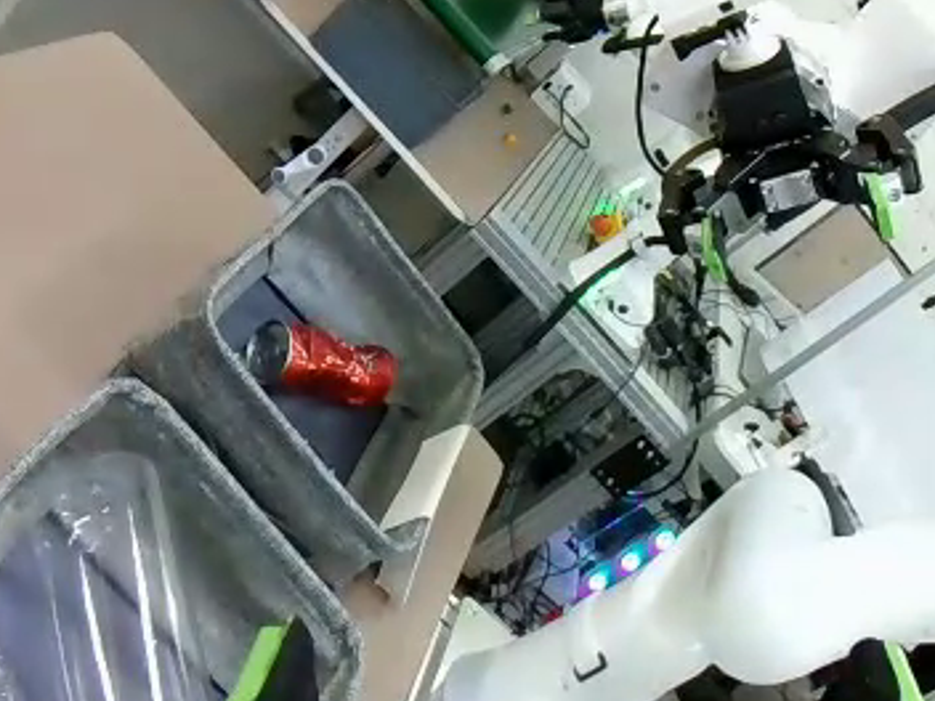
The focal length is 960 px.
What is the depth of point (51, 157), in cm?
69.7
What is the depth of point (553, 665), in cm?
86.0
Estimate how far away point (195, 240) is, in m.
0.79
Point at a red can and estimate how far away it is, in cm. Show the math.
Location: (317, 362)
Edges: (314, 396), (329, 332)
Size in pixels = √((329 − 314)² + (396 − 332)²) = 66 px
Physical size ≈ 5.5 cm
Distance = focal length × physical size ÷ size in pixels = 960 × 5.5 ÷ 66 = 80.0 cm
